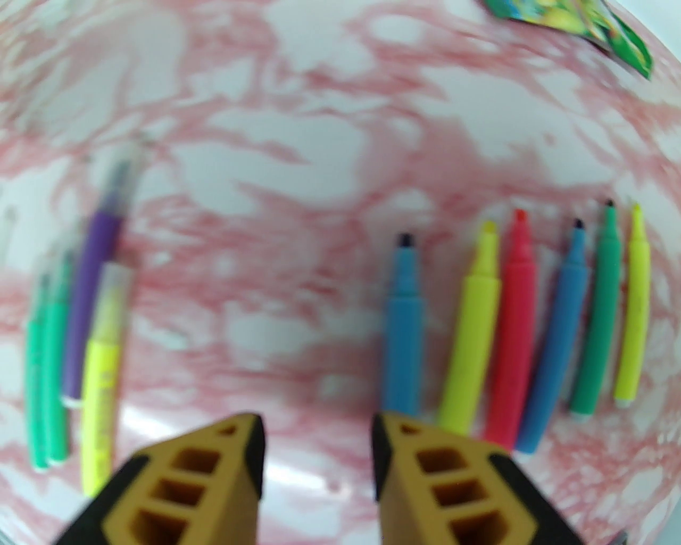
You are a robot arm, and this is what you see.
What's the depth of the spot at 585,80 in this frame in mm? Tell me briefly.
Roughly 159 mm.
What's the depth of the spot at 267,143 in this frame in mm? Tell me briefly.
Roughly 152 mm.
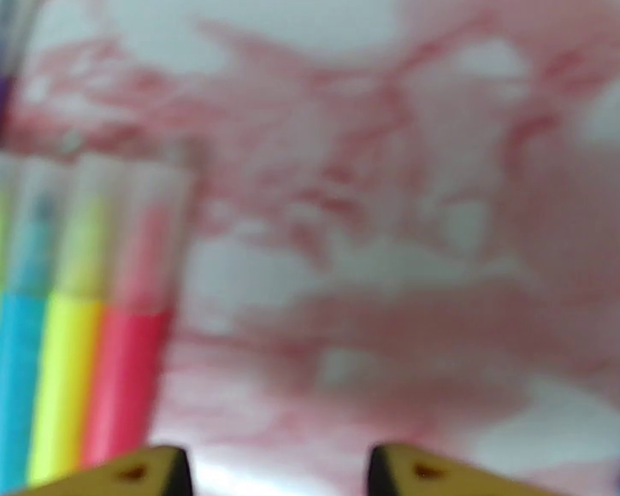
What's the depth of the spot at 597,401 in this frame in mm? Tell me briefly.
Roughly 136 mm.
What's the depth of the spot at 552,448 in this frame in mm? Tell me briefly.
Roughly 137 mm.
